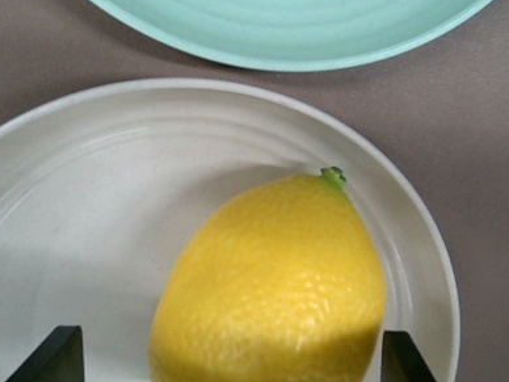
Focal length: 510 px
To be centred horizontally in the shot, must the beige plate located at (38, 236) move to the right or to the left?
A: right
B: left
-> A
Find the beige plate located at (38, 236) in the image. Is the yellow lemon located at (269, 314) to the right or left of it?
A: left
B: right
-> B
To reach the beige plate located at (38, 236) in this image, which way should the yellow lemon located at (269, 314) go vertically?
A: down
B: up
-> B
